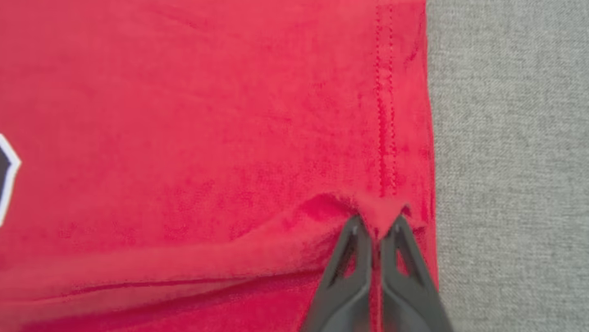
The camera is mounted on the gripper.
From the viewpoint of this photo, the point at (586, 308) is 11.3 centimeters away.
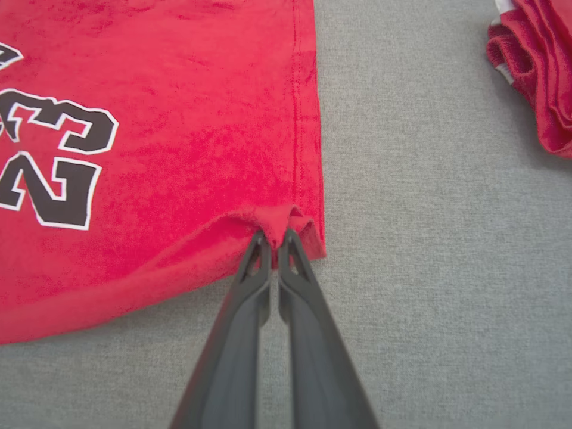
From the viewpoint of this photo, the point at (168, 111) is 20.7 centimeters away.
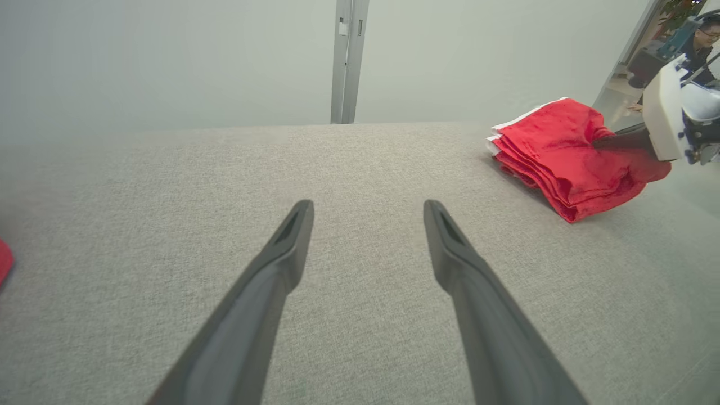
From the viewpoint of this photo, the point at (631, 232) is 32.1 centimeters away.
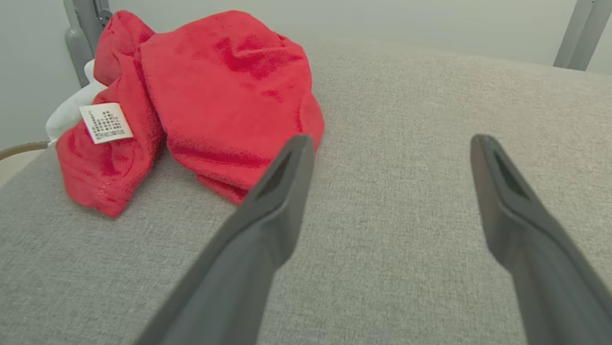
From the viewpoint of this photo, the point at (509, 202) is 7.6 centimeters away.
